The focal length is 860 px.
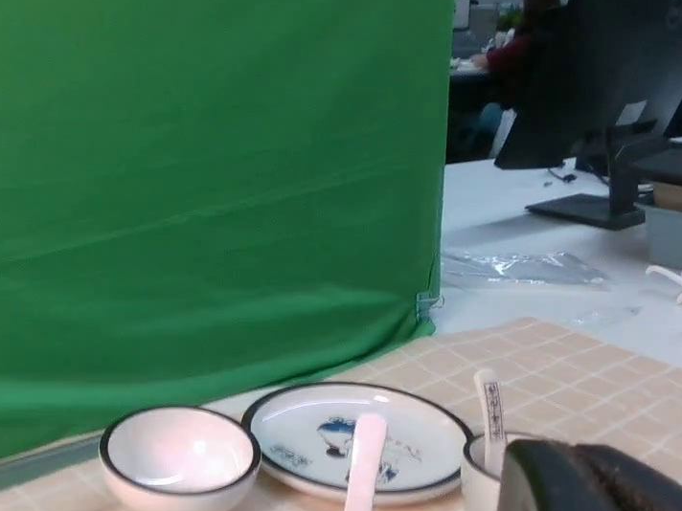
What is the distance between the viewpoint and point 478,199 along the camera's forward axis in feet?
5.466

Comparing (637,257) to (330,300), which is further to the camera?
(637,257)

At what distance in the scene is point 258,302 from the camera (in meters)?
0.808

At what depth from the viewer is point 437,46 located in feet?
2.895

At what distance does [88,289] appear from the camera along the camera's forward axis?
0.683 m

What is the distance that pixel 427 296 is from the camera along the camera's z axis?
98.1 cm

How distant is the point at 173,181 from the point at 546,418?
402 mm

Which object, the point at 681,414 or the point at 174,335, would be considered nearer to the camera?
the point at 174,335

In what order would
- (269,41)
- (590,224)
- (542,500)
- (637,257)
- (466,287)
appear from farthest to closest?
(590,224)
(637,257)
(466,287)
(269,41)
(542,500)

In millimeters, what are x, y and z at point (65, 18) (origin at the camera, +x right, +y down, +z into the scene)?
(-199, -172, 614)

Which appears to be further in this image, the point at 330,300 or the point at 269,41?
the point at 330,300

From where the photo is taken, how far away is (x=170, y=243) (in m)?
0.726

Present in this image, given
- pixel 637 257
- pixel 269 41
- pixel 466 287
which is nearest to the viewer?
pixel 269 41

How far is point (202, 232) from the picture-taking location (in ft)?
2.442

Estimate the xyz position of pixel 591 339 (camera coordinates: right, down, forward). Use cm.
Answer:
(28.1, 9.5, 102.0)

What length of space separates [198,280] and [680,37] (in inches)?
45.12

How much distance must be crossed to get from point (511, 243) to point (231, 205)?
0.723 metres

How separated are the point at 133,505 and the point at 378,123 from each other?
45.0 centimetres

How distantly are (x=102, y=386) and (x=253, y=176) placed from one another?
0.226 meters

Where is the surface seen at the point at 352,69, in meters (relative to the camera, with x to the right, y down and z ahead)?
(0.010, -0.173, 0.813)

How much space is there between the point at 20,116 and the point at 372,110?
352mm

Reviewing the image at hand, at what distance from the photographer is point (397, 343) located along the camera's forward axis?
95.4 centimetres

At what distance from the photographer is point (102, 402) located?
2.321 feet
